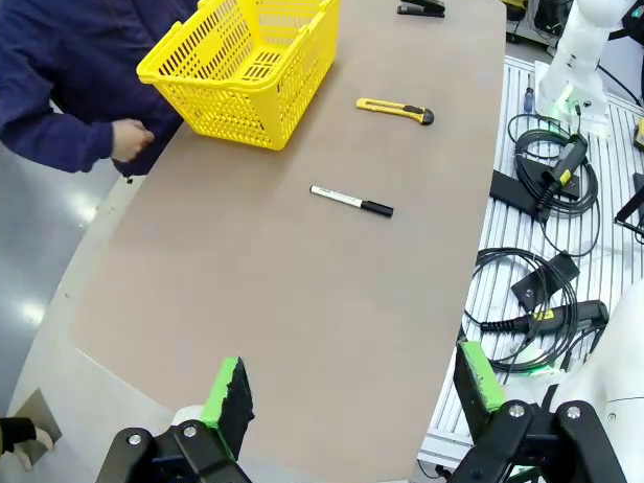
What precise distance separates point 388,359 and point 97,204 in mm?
1910

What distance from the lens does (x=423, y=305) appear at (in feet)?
1.65

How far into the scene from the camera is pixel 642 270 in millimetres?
614

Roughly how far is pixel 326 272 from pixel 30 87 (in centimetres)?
63.8

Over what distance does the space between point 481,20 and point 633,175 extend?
1.790 ft

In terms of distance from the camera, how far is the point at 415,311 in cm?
50.3

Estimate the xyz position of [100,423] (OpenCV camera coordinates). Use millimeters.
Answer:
(-963, 792, 1314)

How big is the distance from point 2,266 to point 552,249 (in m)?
2.66

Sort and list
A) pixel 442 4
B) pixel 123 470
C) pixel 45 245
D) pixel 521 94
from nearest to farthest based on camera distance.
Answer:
1. pixel 123 470
2. pixel 442 4
3. pixel 521 94
4. pixel 45 245

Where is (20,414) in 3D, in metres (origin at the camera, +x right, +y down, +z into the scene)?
(-1.530, 0.874, 1.323)

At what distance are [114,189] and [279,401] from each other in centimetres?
180.5

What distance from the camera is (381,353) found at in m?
0.48

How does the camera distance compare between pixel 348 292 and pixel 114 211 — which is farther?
pixel 114 211

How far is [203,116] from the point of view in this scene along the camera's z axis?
586 millimetres

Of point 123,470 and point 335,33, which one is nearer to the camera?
point 123,470

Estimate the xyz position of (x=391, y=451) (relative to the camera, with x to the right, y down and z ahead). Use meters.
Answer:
(0.088, 0.266, 0.425)

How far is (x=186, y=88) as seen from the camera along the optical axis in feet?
1.67

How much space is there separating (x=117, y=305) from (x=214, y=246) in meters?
0.20

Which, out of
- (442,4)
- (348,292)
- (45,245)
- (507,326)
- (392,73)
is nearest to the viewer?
(348,292)

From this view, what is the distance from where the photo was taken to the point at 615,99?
82.0 centimetres

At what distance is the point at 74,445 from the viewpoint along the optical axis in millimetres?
1269

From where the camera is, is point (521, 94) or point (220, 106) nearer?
point (220, 106)

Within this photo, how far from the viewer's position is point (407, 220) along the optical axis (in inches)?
22.18
